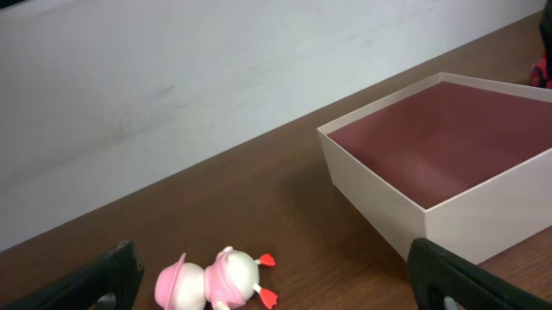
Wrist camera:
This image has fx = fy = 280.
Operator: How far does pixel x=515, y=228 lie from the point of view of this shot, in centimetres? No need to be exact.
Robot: 25
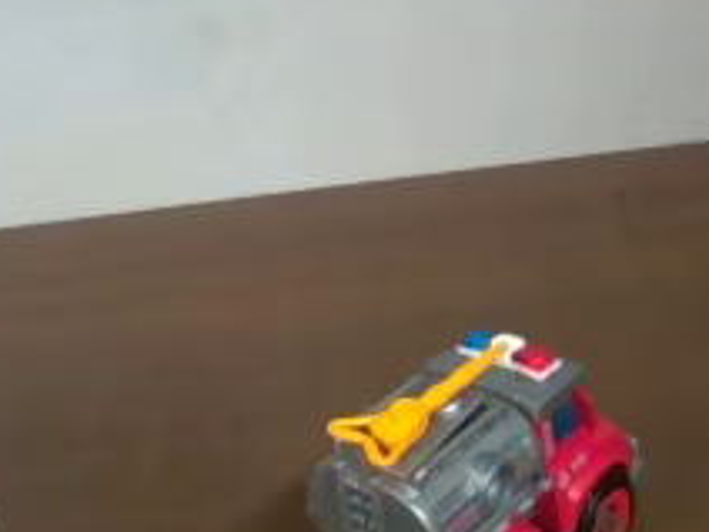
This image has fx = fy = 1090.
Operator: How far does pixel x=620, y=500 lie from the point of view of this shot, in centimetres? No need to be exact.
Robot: 34
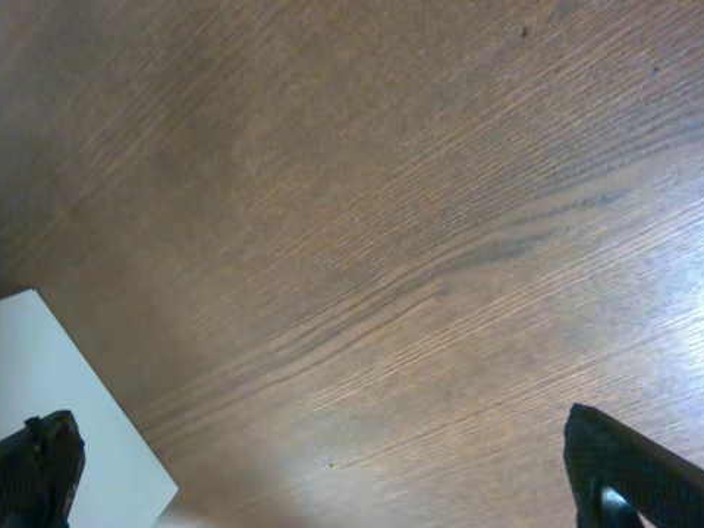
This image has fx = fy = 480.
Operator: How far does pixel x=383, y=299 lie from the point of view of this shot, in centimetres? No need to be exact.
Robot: 28
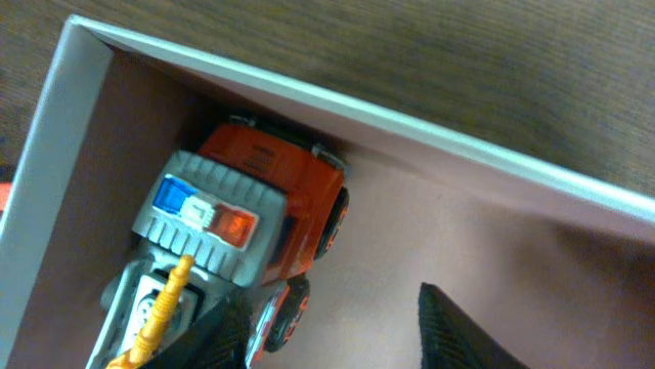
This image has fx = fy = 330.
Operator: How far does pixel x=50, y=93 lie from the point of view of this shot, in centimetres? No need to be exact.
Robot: 8
